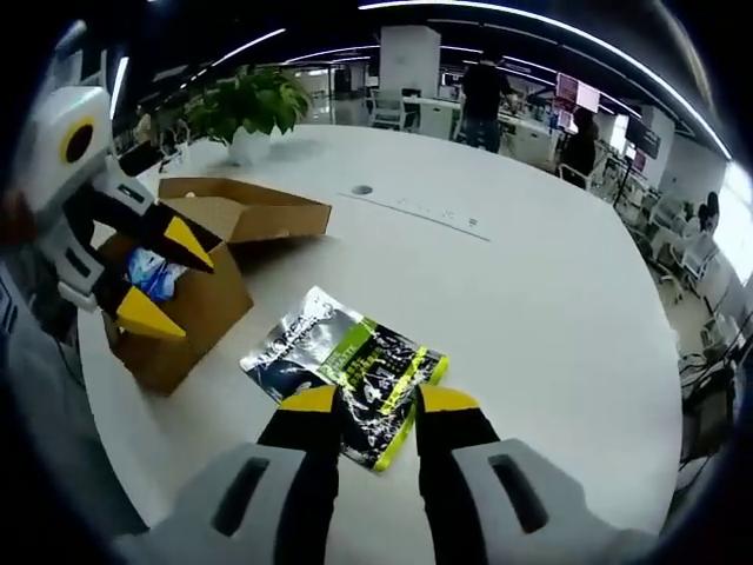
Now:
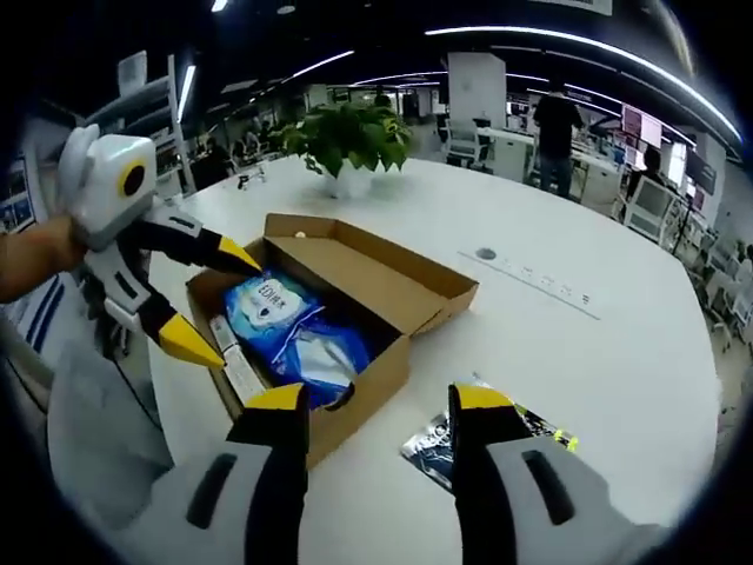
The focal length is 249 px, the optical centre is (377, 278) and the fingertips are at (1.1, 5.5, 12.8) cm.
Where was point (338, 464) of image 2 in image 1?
[191, 384]
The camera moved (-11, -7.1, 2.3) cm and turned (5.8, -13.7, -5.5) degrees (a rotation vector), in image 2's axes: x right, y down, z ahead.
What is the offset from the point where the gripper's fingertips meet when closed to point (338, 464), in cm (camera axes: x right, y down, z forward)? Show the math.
Match in image 1: (191, 384)
Lens distortion: too large to triangulate
Depth by eye ≈ 18.8 cm
Right of the camera ≈ -3.8 cm
Down from the camera ≈ 18.0 cm
From the fingertips = (right, down, depth) − fingertips = (-3.8, 18.0, 18.8) − (1.1, 5.5, 12.8) = (-4.9, 12.5, 6.0) cm
Between the fingers? no
